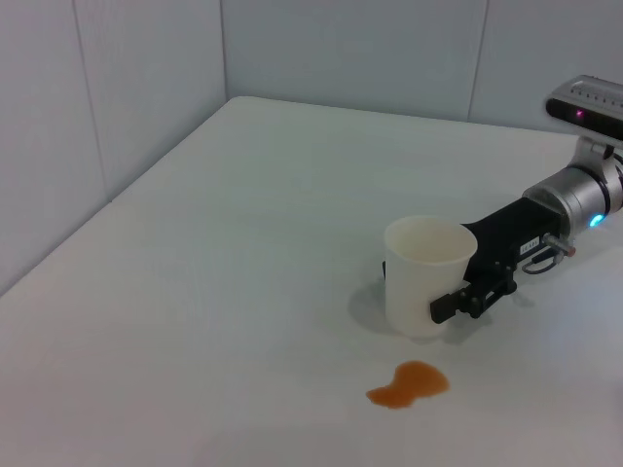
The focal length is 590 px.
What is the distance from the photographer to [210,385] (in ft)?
1.395

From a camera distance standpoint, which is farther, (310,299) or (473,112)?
(473,112)

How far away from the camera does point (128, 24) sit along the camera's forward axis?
60.4 cm

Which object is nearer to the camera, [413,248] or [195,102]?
[413,248]

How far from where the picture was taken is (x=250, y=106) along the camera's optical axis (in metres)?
0.889

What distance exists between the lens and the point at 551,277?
0.559m

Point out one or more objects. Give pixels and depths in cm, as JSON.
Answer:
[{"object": "paper cup", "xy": [424, 274], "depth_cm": 44.4}]

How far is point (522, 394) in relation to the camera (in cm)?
43.3

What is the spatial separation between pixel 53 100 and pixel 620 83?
69.7cm

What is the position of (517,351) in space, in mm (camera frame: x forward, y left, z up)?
(471, -167, -91)

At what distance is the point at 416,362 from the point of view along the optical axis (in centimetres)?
45.5

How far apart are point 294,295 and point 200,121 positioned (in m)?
0.403

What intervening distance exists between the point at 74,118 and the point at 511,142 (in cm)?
56.4

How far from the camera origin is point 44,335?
461mm

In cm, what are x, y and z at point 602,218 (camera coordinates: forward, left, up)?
(52.2, -25.9, 1.5)

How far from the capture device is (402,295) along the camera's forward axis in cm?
46.3

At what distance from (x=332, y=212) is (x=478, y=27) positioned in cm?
35.0

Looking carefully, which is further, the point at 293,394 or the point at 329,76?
the point at 329,76
